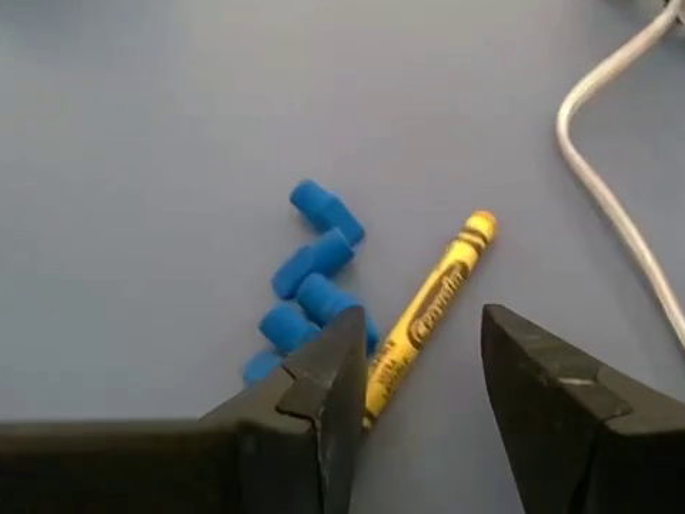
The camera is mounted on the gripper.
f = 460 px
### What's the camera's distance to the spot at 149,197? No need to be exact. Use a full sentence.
The z-distance from the camera to the spot at 149,197 is 16 centimeters.

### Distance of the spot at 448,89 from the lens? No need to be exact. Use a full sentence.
In camera coordinates, the spot at 448,89 has a depth of 19 centimeters.

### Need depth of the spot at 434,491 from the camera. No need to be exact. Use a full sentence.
The spot at 434,491 lies at roughly 10 centimeters from the camera.

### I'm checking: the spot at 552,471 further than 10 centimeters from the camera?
no

